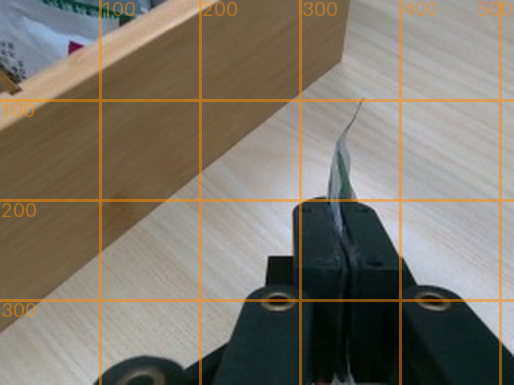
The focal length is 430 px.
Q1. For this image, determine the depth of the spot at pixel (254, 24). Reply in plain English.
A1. The camera is 16.7 centimetres from the spot at pixel (254, 24).

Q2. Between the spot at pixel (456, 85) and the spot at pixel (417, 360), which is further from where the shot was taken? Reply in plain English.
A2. The more distant is the spot at pixel (456, 85).

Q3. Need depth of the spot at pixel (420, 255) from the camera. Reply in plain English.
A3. That's 17.0 centimetres.

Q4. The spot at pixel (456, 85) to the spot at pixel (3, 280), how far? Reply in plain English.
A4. Somewhere around 22.6 centimetres.

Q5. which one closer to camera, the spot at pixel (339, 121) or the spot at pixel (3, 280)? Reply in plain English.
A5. Pretty sure it's the spot at pixel (3, 280).

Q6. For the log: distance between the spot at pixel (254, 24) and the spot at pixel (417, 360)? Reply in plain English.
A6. That's roughly 14.2 centimetres.

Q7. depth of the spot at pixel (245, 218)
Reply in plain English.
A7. Its depth is about 18.4 centimetres.

